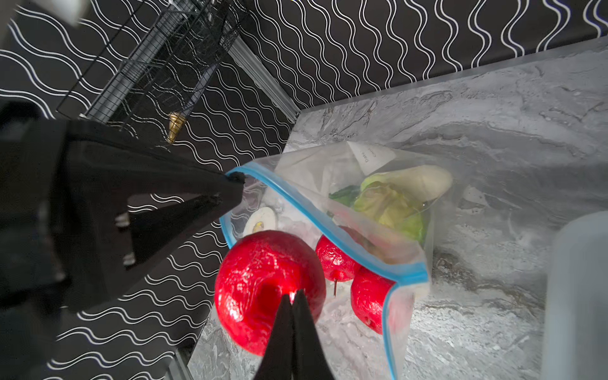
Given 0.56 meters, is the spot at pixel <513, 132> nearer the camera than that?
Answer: yes
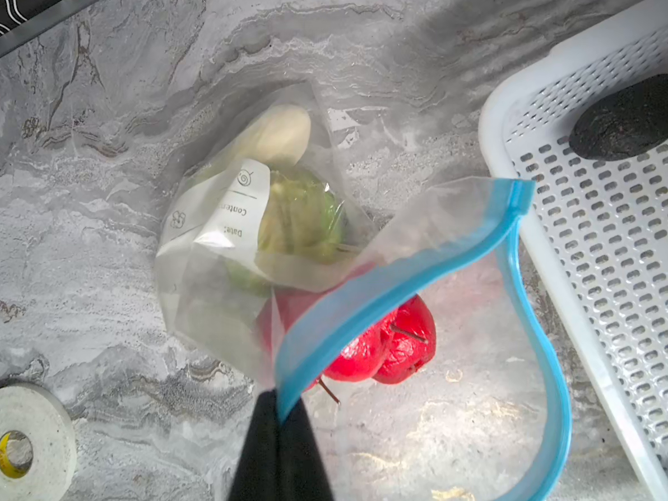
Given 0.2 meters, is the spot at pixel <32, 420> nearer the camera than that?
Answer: no
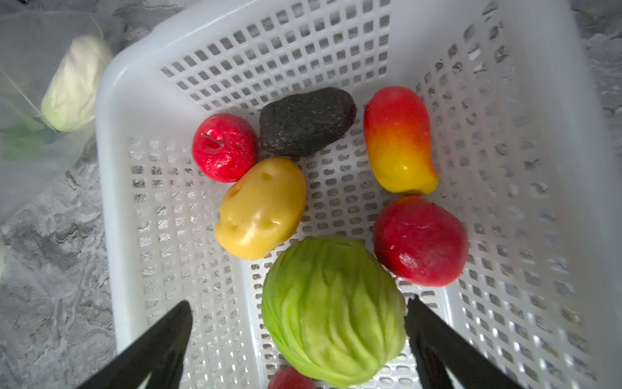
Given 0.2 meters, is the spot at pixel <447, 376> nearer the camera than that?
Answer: yes
